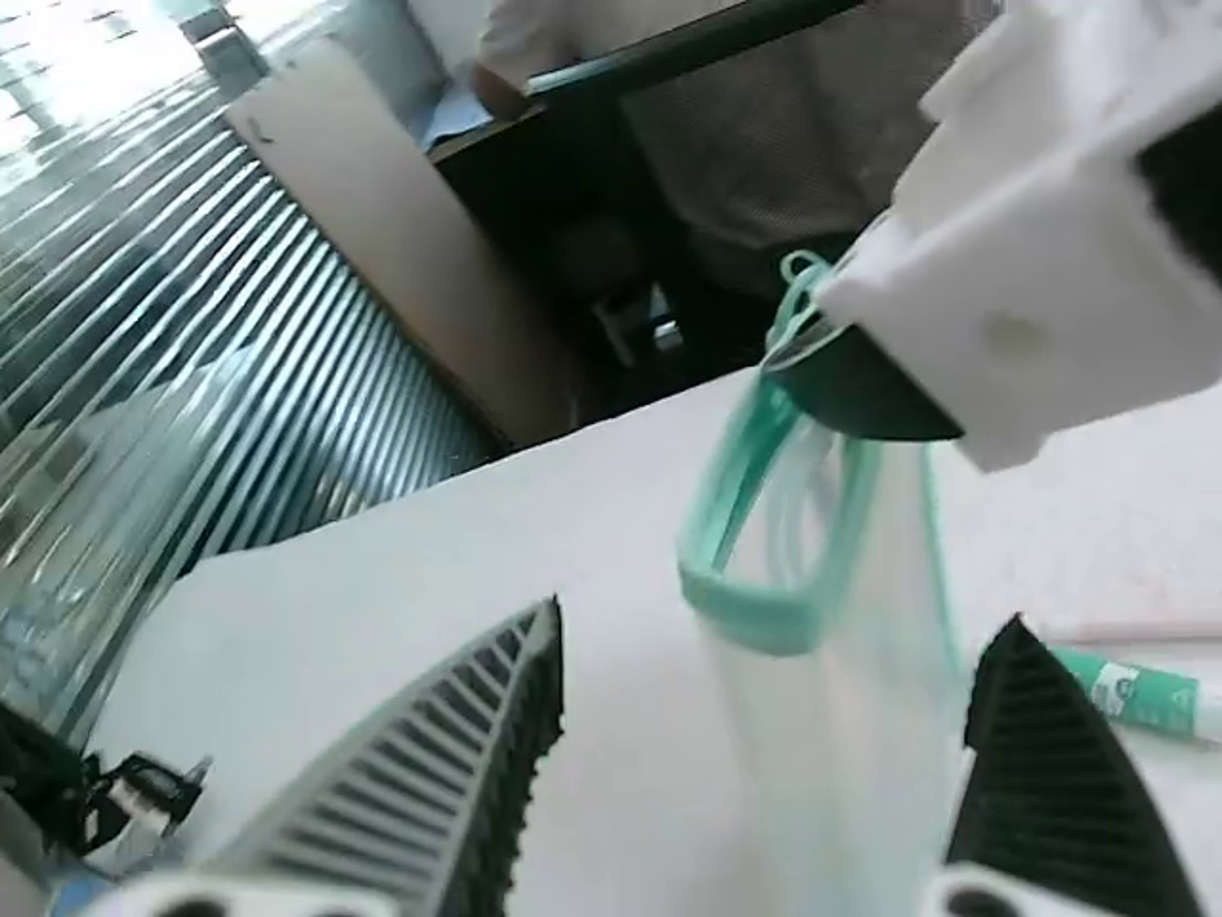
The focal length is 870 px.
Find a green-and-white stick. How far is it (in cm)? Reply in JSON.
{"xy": [1146, 694], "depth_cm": 30.4}
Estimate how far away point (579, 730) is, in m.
0.387
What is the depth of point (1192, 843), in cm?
27.1
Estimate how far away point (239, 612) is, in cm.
53.6
